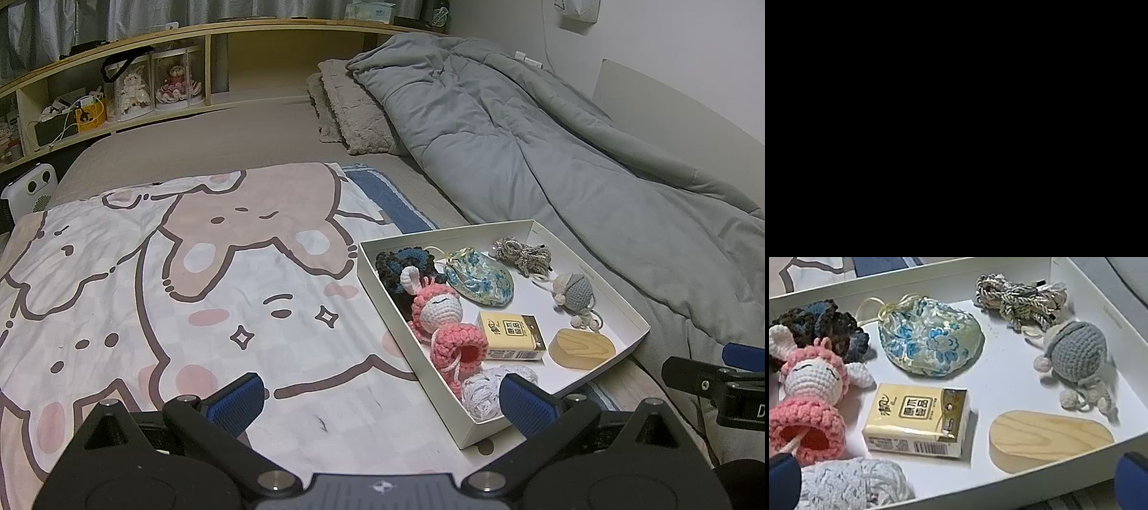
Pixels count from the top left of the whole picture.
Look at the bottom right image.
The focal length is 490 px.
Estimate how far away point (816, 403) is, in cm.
31.8
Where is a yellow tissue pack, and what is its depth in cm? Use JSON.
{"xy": [918, 415], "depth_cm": 34.7}
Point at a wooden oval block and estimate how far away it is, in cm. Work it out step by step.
Pixel: (1051, 439)
Edge pixels: (989, 448), (1093, 421)
Size in the image = sqrt((1093 - 989)^2 + (448 - 421)^2) = 107 px
Physical size: about 7.7 cm
Depth = focal length * physical size / size in the image = 490 * 7.7 / 107 = 35.3 cm
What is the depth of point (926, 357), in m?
0.403
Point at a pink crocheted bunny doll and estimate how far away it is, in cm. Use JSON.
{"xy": [811, 389], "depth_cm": 34.6}
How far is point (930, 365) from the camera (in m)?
0.404
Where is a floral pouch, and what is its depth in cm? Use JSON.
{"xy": [929, 336], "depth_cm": 41.0}
